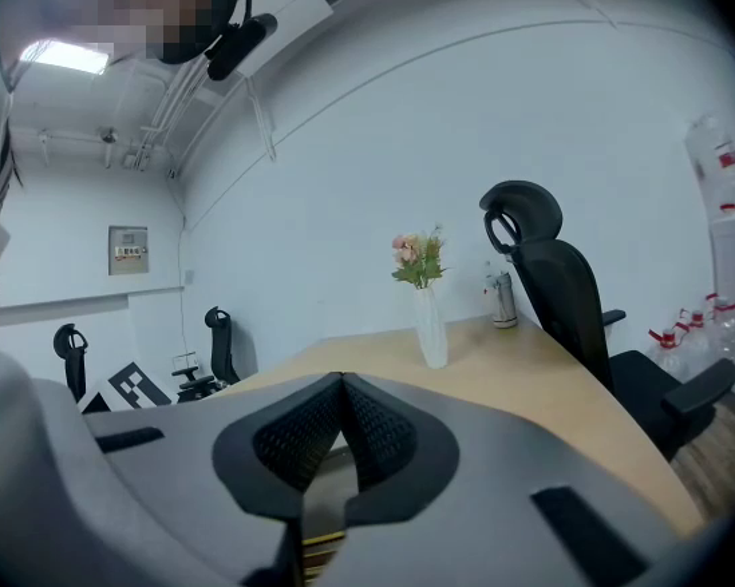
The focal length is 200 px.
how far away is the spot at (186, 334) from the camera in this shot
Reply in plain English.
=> The range from the camera to the spot at (186, 334) is 172.6 cm.
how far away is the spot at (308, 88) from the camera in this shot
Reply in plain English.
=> The range from the camera to the spot at (308, 88) is 97.0 cm.
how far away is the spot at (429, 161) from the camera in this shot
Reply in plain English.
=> The range from the camera to the spot at (429, 161) is 81.0 cm.
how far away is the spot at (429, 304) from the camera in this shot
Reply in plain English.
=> The range from the camera to the spot at (429, 304) is 49.2 cm.
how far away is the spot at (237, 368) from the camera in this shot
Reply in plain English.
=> The range from the camera to the spot at (237, 368) is 166.9 cm.
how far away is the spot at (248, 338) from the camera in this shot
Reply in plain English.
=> The range from the camera to the spot at (248, 338) is 150.7 cm.
